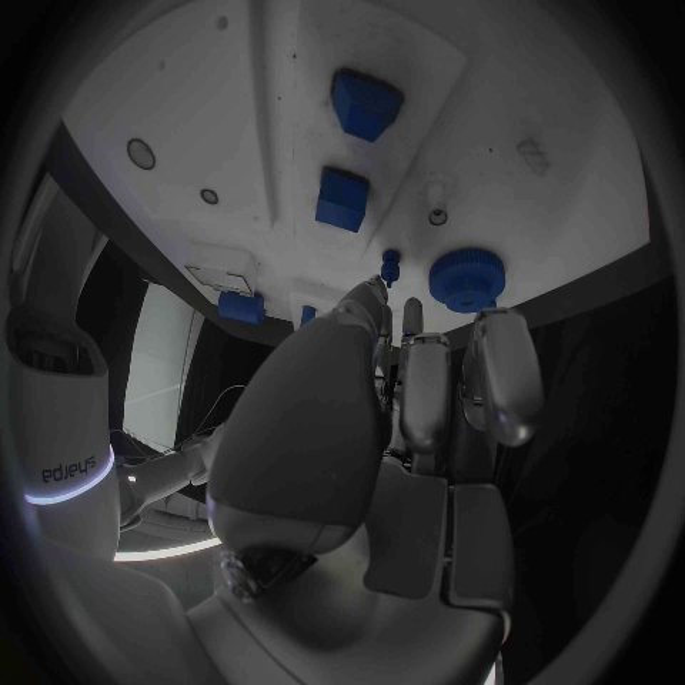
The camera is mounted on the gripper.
[request] Which is closer: pixel [199, 388], pixel [203, 273]?
[reply] Pixel [203, 273].
[request] From the camera's viewpoint, is the round ribbed blue knob closer in than pixel [311, 167]? Reply YES or NO.
[reply] NO.
[request] Roughly how far is pixel [267, 253] from pixel [243, 181] in the actual scene?
[reply] Approx. 7.4 centimeters.
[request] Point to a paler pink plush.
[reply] I can't answer that: there isn't a paler pink plush in the photo.
